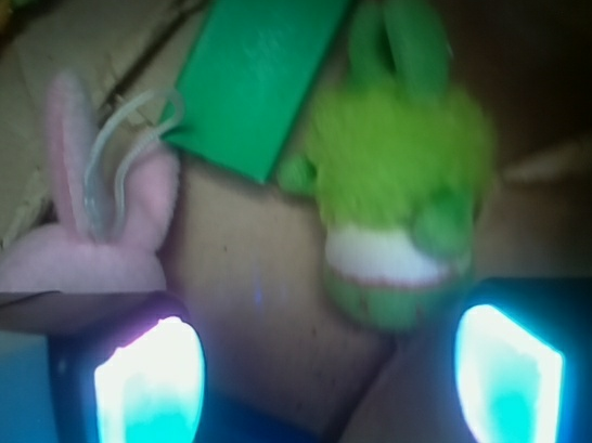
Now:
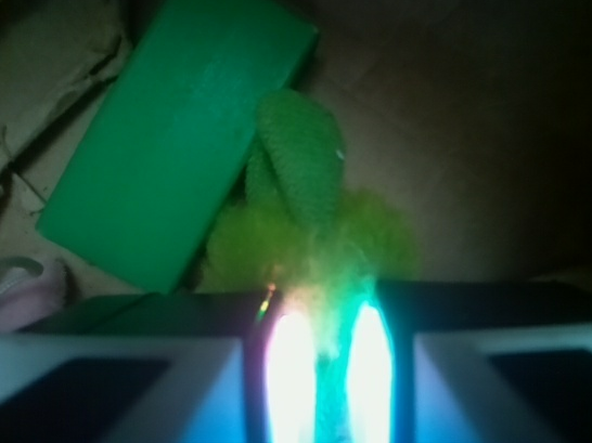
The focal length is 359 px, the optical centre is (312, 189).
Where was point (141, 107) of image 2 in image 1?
[232, 27]
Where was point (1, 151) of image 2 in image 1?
[108, 74]
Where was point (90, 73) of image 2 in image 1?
[175, 4]
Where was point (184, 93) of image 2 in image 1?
[265, 14]
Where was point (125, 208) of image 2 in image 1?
[224, 109]
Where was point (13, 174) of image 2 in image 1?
[117, 95]
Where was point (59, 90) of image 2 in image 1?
[151, 21]
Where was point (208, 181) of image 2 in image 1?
[288, 84]
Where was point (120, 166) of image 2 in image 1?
[219, 75]
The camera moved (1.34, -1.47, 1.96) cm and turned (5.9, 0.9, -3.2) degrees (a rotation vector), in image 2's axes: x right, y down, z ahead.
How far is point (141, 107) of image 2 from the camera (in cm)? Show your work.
Match in image 1: (232, 27)
Lens distortion: small
Corrected for the turn = (232, 27) rotated by (-5.9, -0.9, 3.2) degrees = (237, 65)
Disparity in x = 237 - 141 = 96 px
Pixels from centre = 237 - 312 = -75 px
Depth = (focal length · move right - pixels from centre · move ahead) / disparity = (359 · 1.34 - (-75) · 1.96) / 96 = (481.06 - (-147)) / 96 = 628.06 / 96 = 6.5 cm
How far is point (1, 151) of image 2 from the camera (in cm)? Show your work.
Match in image 1: (108, 74)
Lens distortion: too large to triangulate
Estimated depth ≈ 7.1 cm
